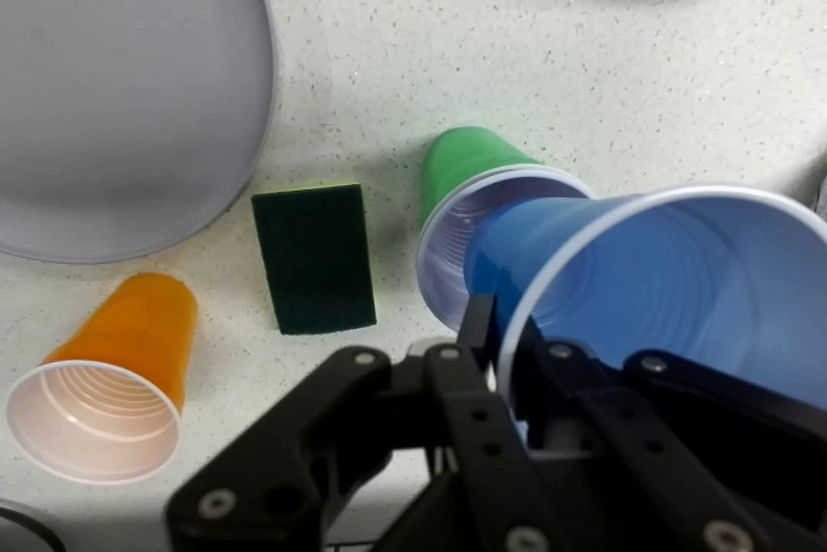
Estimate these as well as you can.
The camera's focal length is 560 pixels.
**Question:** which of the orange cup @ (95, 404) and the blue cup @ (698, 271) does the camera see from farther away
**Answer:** orange cup

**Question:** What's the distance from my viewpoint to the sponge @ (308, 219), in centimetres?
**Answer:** 36.7

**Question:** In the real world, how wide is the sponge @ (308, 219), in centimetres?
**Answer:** 6.9

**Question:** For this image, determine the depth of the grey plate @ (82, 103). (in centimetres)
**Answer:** 33.4

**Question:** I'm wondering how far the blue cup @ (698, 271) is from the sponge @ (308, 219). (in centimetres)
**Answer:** 23.8

